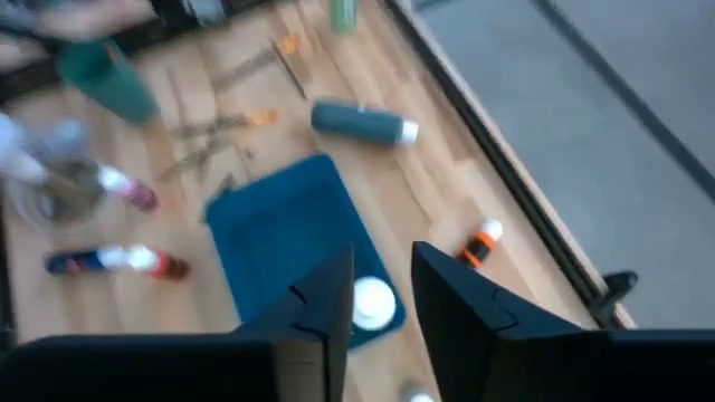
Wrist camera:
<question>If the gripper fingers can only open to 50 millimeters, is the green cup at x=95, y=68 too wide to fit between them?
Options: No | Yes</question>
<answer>Yes</answer>
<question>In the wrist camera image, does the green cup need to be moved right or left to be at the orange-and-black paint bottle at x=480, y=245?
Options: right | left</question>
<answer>right</answer>
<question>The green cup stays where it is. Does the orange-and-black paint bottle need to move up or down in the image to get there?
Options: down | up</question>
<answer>up</answer>
